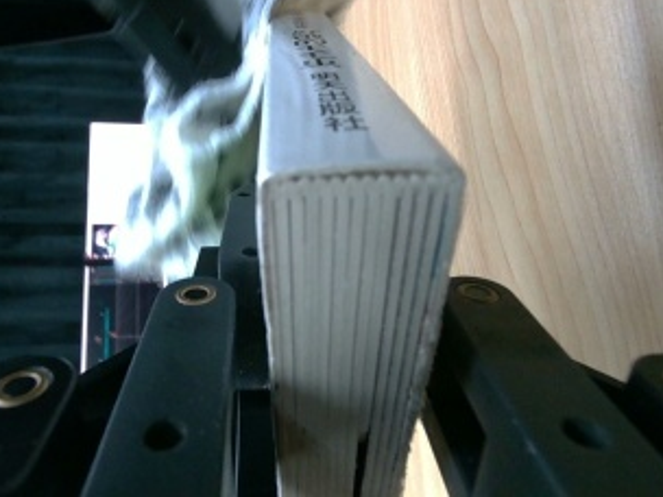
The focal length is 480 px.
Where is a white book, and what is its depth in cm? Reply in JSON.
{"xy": [360, 182], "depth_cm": 5.3}
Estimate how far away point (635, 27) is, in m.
0.164
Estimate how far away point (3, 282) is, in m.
1.990
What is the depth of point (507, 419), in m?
0.054
